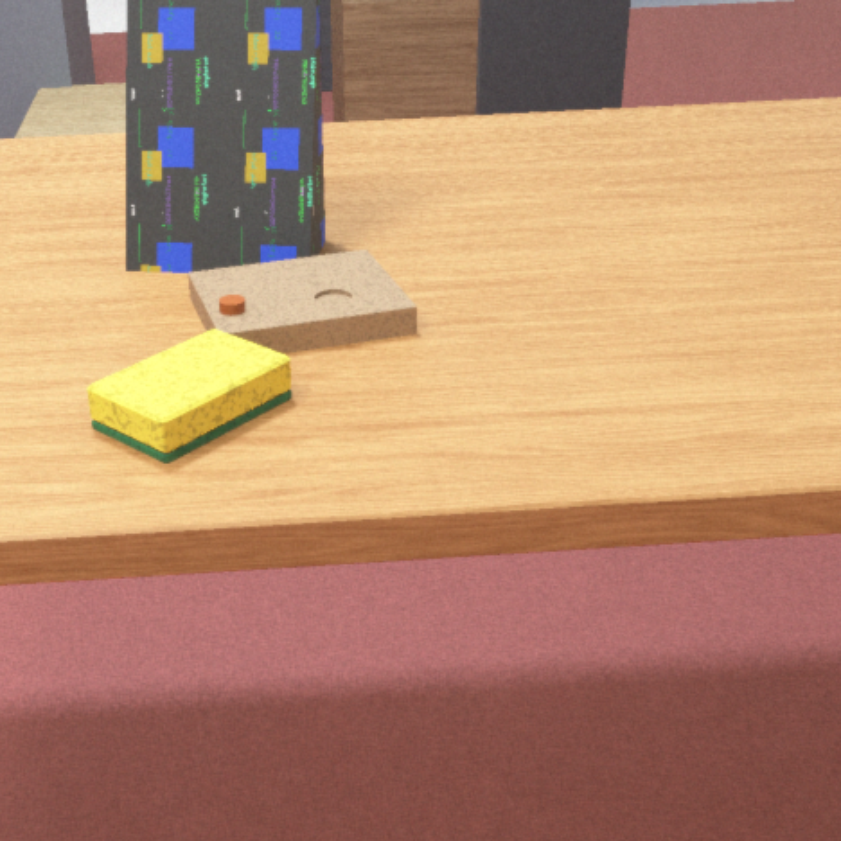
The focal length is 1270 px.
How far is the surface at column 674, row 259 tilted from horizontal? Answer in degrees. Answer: 0°
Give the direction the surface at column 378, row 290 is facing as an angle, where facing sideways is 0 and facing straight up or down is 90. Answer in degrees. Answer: 90°
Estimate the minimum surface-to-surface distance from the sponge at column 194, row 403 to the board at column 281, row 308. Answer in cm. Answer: 0.8 cm
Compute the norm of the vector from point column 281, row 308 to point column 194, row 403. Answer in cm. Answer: 15.1 cm
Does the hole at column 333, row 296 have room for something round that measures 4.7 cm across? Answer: no
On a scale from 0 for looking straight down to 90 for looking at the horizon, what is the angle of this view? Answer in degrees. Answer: 61°
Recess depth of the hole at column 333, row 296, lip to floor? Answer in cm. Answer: 0.3 cm
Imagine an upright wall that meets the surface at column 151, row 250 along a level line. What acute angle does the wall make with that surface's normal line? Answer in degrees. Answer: 70°
